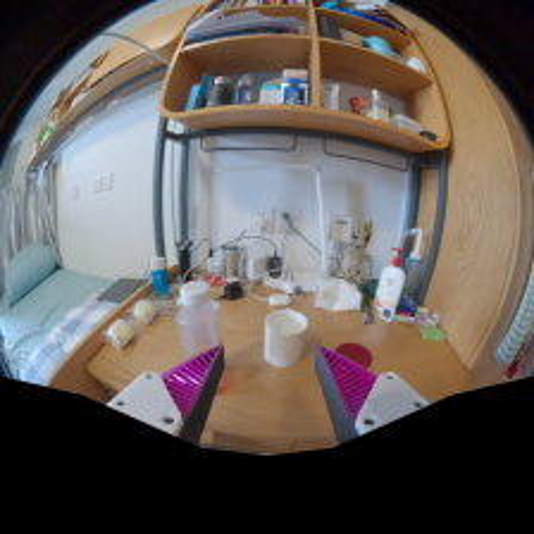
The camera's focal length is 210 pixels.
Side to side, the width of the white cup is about 71 mm.
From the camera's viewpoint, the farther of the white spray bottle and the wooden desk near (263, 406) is the white spray bottle.
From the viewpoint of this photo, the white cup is 329 mm away.
